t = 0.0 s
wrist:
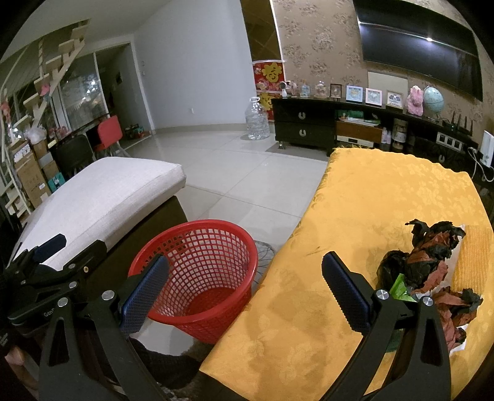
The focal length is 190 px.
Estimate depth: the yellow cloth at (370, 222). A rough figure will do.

About 0.3 m

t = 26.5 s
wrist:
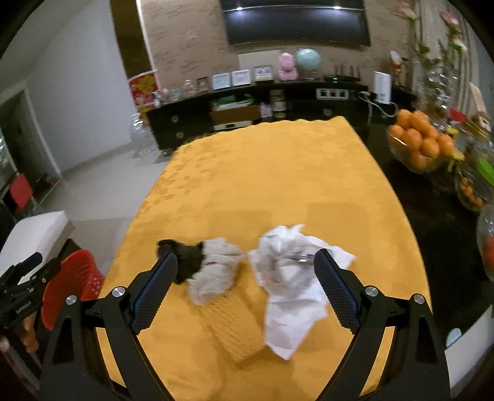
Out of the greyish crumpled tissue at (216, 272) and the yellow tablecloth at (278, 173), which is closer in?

The greyish crumpled tissue

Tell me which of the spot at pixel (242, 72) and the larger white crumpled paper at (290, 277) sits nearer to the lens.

The larger white crumpled paper at (290, 277)

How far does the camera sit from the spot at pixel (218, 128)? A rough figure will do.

About 1.4 m

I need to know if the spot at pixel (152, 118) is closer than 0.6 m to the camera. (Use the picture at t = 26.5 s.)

No

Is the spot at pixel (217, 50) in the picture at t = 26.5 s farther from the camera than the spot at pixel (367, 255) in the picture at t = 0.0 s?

Yes

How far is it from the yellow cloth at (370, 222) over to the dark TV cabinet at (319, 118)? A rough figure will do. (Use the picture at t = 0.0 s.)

About 1.2 m

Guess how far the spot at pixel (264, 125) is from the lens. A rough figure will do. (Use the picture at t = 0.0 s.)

About 1.8 m

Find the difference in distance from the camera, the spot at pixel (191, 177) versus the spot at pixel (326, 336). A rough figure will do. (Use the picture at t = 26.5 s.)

About 0.3 m

